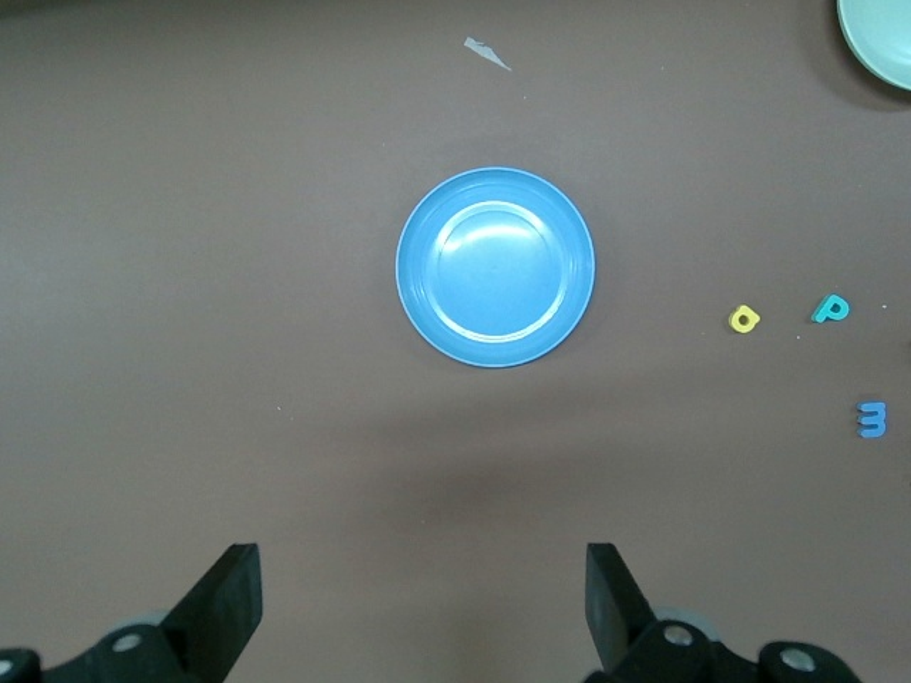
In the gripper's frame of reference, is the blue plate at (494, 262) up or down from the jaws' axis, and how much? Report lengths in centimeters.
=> Move the gripper 11.4cm up.
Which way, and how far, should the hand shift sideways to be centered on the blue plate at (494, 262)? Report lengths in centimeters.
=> Approximately 4.5cm to the right.
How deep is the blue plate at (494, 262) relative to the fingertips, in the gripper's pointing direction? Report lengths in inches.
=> 16.3in.
